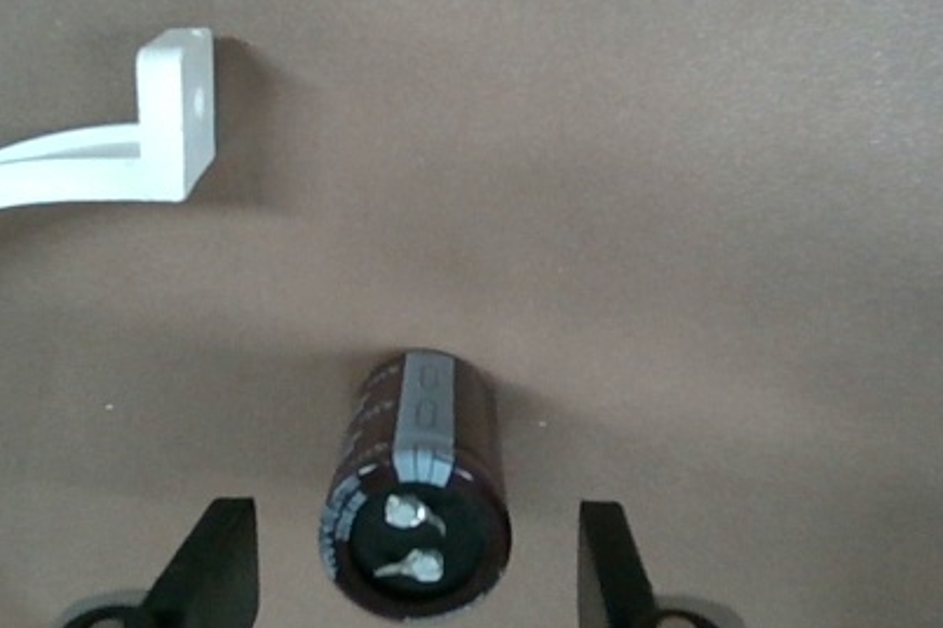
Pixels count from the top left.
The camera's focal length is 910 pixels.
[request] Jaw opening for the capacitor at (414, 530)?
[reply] Probably around 1 inch.
